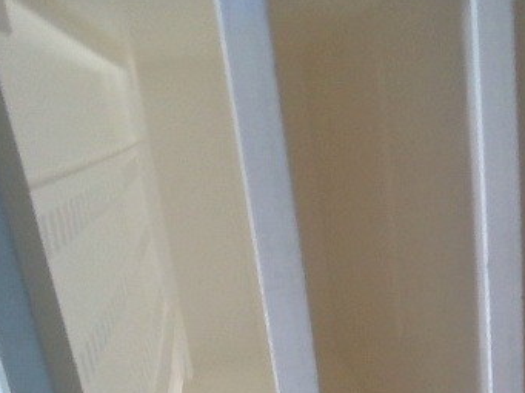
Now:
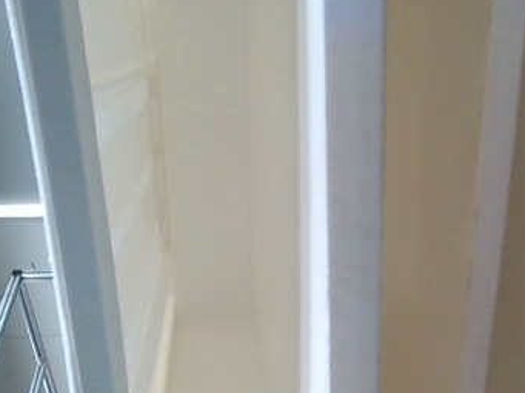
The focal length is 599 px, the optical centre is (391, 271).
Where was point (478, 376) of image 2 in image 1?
out of view
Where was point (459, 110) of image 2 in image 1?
[453, 152]
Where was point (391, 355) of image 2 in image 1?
out of view
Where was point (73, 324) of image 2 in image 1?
out of view
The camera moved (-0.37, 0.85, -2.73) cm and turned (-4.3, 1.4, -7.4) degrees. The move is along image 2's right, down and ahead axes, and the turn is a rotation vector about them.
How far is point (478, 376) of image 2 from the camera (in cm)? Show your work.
Same point in image 1: out of view, so can't triangulate
Estimated depth ≈ 23.1 cm
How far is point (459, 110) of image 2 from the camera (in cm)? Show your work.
Same point in image 1: (453, 152)
Lens distortion: small
With the camera's turn undone = (453, 152) rotated by (4.3, -1.4, 7.4) degrees = (457, 113)
Disparity in y = 113 - 110 = 3 px, too small to triangulate
Estimated depth ≈ 21.3 cm
